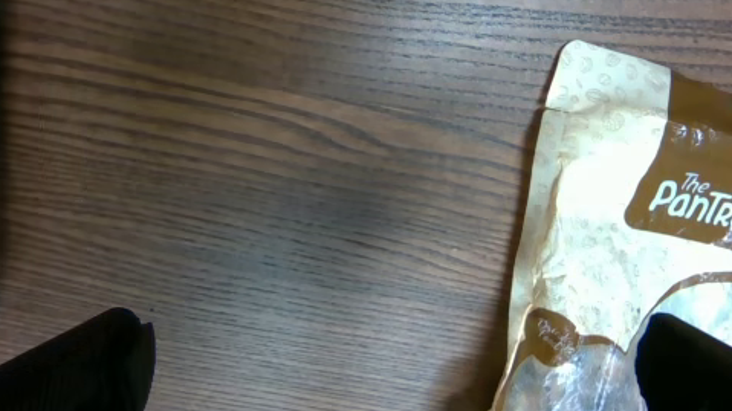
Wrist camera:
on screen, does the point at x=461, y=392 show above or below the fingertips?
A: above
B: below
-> B
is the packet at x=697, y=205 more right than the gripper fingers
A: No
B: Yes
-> B
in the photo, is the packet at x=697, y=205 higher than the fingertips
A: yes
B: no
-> A
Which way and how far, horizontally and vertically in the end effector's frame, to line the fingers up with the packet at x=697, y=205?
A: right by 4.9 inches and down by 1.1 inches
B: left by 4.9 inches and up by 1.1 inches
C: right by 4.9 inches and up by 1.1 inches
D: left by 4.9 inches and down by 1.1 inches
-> A
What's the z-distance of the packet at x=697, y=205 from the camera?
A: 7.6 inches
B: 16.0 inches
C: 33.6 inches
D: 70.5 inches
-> A
